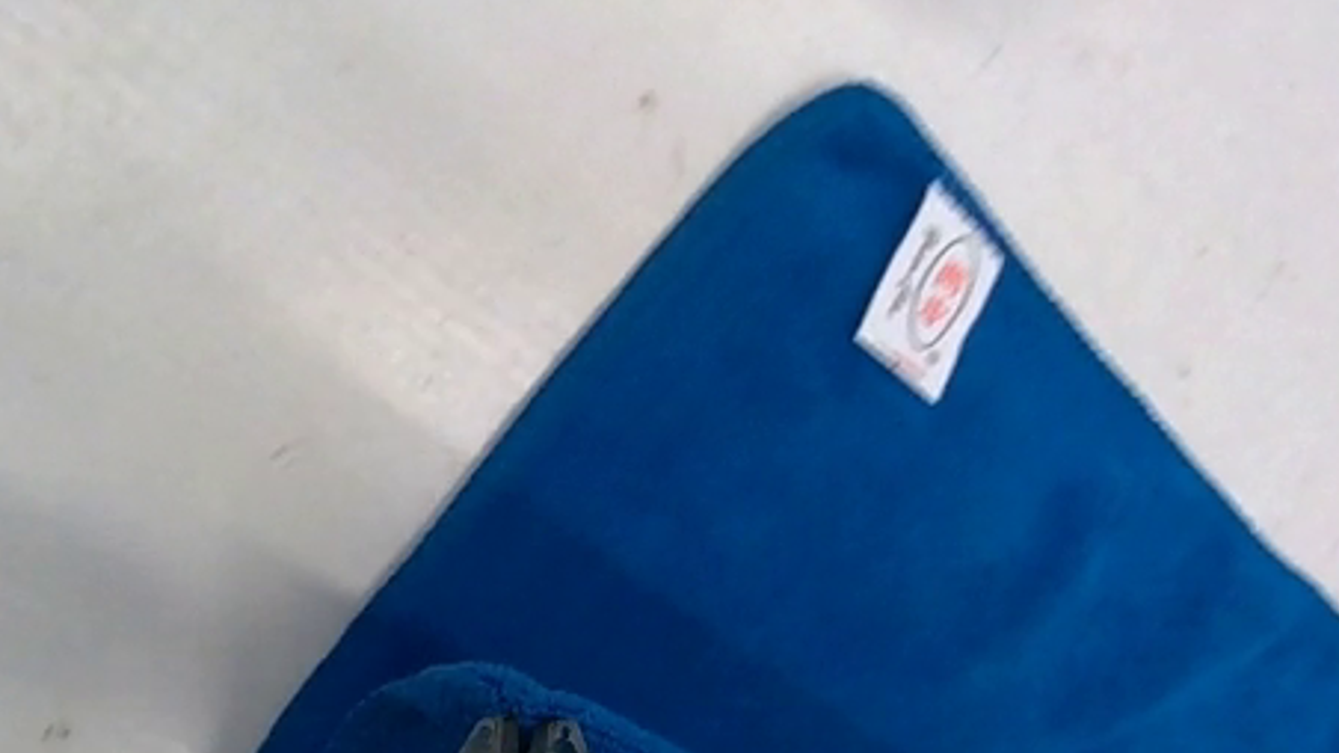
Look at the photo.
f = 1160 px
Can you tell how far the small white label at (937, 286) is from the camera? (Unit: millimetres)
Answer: 242
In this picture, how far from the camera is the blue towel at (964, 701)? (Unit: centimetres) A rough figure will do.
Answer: 26
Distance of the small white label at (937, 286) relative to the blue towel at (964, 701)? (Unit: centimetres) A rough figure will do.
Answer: 9
